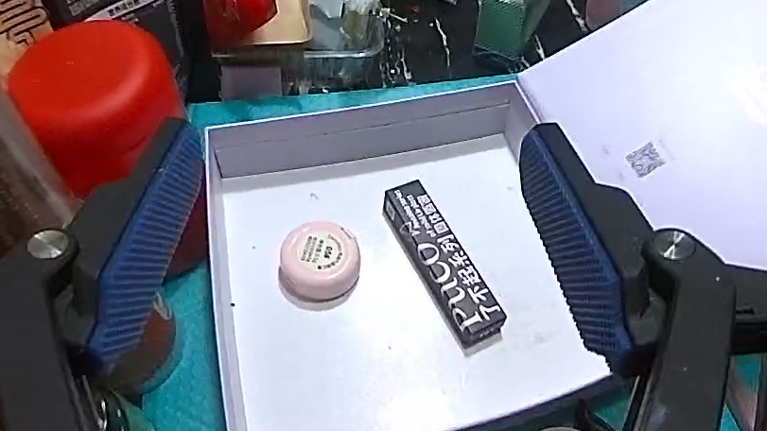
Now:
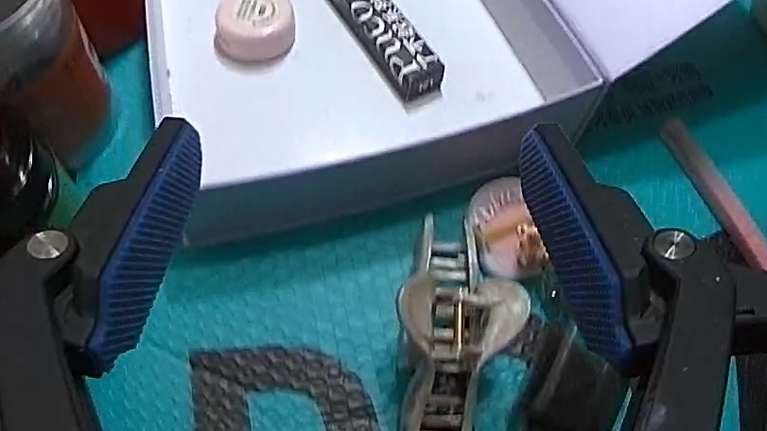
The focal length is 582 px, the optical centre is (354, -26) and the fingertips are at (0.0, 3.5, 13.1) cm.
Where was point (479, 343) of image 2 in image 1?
out of view
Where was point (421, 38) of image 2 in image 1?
[486, 286]
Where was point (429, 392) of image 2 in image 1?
out of view
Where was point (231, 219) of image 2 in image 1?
out of view
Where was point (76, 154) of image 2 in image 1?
[140, 384]
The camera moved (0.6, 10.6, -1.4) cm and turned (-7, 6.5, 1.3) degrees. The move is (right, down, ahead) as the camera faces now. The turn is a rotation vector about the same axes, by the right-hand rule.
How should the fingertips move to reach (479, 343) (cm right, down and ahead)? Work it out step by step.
Same point in image 1: out of view, so can't triangulate
Estimated depth: about 18.6 cm
Right of the camera: about 4.8 cm
Down from the camera: about 14.1 cm
Offset = (right, down, depth) - fingertips = (4.8, 14.1, 18.6) - (0.0, 3.5, 13.1) = (4.8, 10.6, 5.5) cm
Between the fingers? no
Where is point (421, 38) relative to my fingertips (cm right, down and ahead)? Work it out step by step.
Same point in image 1: (486, 286)
Lens distortion: too large to triangulate
Estimated depth: about 34.6 cm
Right of the camera = (x - centre x) * depth / focal length = (421 - 354) * 34.6 / 582 = 4.0 cm
Down from the camera = (y - centre y) * depth / focal length = (38 - (-26)) * 34.6 / 582 = 3.8 cm
Offset = (right, down, depth) - fingertips = (4.0, 3.8, 34.6) - (0.0, 3.5, 13.1) = (4.0, 0.3, 21.5) cm
Between the fingers? no
